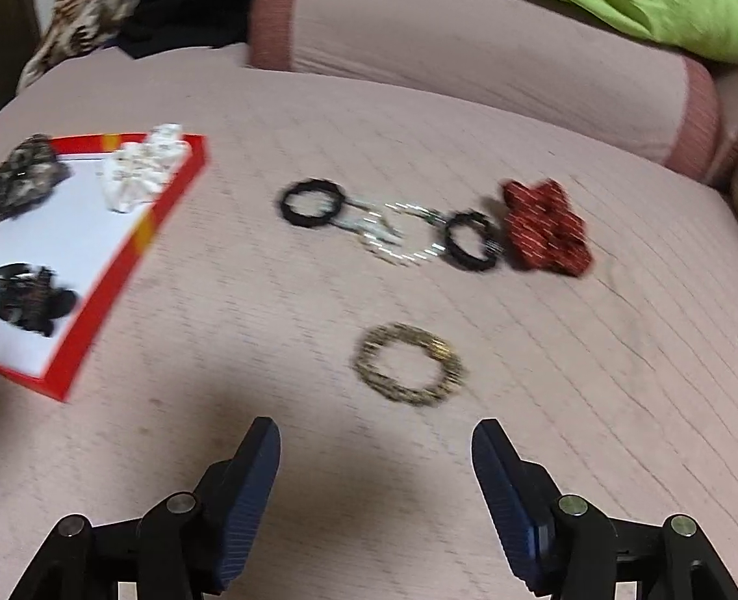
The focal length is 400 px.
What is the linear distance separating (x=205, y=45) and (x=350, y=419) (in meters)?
0.69

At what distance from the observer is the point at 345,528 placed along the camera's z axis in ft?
0.58

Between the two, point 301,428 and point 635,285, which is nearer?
point 301,428

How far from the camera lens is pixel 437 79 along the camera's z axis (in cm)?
52.2

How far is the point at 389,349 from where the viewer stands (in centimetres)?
24.8

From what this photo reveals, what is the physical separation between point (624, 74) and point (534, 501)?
0.63 m

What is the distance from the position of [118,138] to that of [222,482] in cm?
40.4

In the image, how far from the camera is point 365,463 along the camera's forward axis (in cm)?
20.0

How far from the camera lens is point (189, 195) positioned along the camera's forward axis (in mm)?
323

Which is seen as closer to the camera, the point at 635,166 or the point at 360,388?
the point at 360,388

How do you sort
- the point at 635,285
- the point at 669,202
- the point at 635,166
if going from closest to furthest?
the point at 635,285 < the point at 669,202 < the point at 635,166

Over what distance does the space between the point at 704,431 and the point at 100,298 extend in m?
0.45

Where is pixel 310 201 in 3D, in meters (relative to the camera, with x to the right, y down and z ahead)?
(-0.049, -0.084, 0.329)

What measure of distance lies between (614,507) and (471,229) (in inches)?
9.48

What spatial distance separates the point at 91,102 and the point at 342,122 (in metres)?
0.41

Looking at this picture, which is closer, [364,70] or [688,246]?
[688,246]

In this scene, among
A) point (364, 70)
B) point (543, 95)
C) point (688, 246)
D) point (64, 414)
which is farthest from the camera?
point (364, 70)

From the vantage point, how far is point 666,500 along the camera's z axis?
18.3 centimetres

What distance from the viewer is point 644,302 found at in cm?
29.1

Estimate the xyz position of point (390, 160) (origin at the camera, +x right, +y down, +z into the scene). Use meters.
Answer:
(0.020, -0.136, 0.374)

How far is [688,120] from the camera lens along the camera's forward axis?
0.44 metres

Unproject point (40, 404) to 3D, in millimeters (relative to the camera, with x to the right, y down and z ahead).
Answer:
(-214, 64, 187)

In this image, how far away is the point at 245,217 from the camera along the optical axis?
1.015ft
